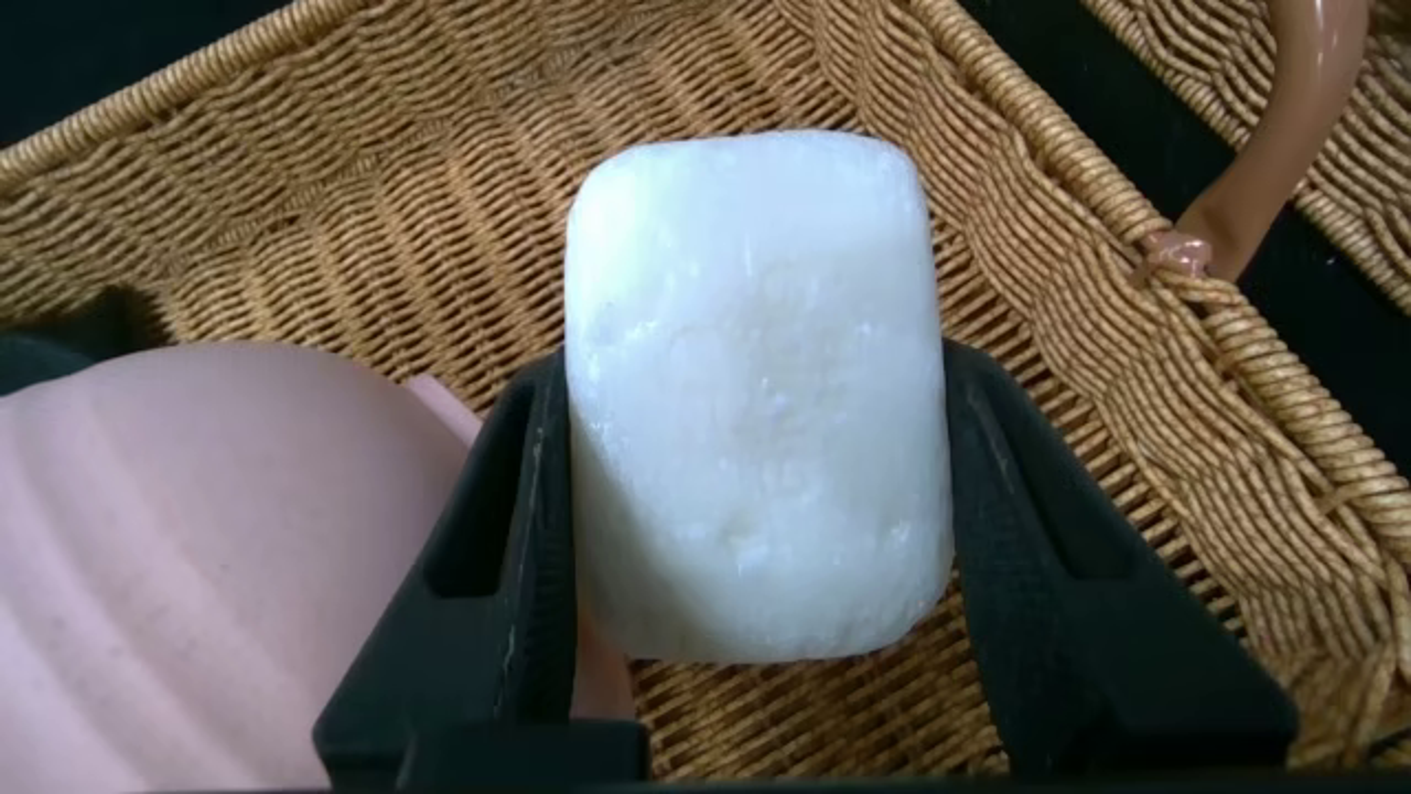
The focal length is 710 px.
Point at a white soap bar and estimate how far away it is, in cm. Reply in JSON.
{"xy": [757, 398], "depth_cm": 11.1}
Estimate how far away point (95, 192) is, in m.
0.23
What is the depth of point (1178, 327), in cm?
15.4
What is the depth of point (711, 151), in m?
0.12
